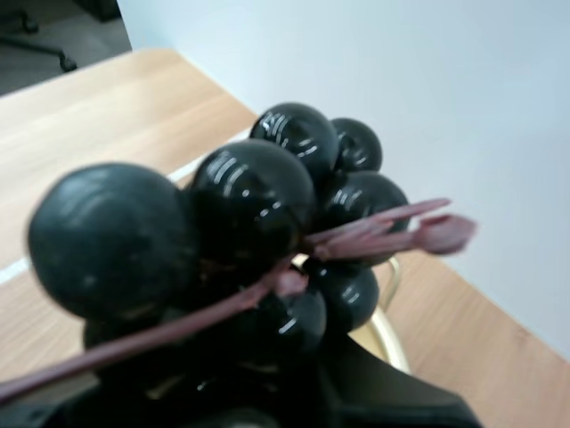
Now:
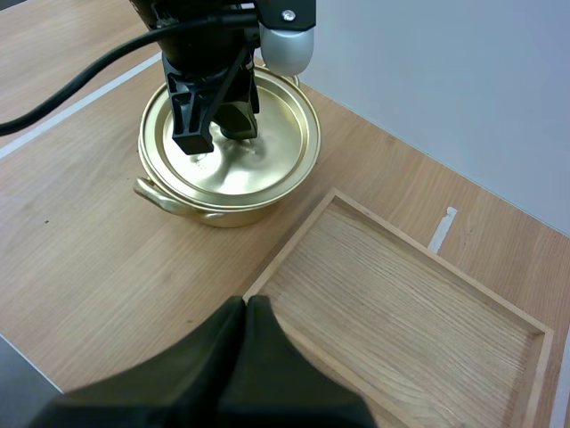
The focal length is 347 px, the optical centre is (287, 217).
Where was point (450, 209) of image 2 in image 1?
out of view
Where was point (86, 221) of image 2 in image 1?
out of view
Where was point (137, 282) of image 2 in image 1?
out of view
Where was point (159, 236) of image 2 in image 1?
out of view
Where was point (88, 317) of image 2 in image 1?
out of view
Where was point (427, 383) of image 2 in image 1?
out of view
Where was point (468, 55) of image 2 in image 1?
out of view
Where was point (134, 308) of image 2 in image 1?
out of view
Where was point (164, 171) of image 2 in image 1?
out of view
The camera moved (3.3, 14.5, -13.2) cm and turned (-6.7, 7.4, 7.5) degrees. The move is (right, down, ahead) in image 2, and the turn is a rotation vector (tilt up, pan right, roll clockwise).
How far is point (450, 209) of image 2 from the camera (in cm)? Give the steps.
Same point in image 1: out of view, so can't triangulate
Depth by eye ~ 41.8 cm
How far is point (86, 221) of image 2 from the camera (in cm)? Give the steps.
Same point in image 1: out of view, so can't triangulate
Depth by eye ~ 34.5 cm
